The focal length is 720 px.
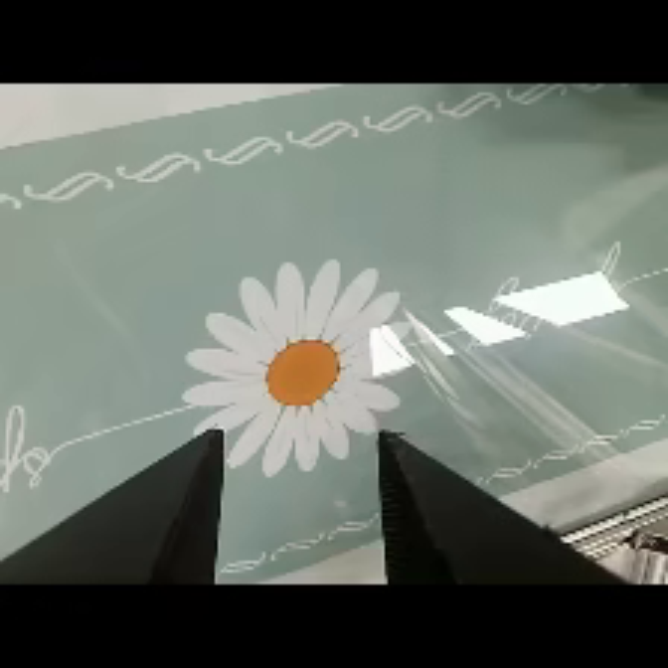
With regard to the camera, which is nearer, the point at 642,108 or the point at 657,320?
the point at 642,108

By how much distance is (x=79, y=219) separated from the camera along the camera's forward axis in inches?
10.83

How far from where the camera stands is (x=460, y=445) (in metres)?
0.414

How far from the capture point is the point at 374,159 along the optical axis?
309 mm

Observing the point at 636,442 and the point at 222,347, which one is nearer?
the point at 222,347

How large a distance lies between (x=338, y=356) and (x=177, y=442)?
0.088m

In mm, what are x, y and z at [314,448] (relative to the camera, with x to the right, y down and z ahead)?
(2, 54, 374)

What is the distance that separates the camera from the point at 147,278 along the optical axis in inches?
11.69

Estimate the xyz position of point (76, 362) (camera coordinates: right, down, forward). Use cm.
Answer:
(-9.9, 0.7, 30.3)

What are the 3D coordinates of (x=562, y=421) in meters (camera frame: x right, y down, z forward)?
(0.153, 0.047, 0.437)

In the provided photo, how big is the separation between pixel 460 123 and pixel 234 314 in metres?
0.131

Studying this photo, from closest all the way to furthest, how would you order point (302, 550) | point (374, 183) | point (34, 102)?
point (34, 102) → point (374, 183) → point (302, 550)

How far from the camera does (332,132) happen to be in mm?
296

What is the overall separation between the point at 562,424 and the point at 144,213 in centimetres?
28.7

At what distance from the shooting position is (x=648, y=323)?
0.424 m

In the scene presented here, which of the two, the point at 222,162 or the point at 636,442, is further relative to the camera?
the point at 636,442

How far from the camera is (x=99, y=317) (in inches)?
11.71

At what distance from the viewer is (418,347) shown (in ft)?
1.209

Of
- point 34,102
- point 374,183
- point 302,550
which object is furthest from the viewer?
point 302,550

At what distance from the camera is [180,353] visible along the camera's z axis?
1.047ft

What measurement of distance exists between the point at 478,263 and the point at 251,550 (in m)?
0.195

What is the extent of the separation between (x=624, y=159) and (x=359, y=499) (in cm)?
22.7

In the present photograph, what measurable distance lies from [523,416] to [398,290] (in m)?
0.131
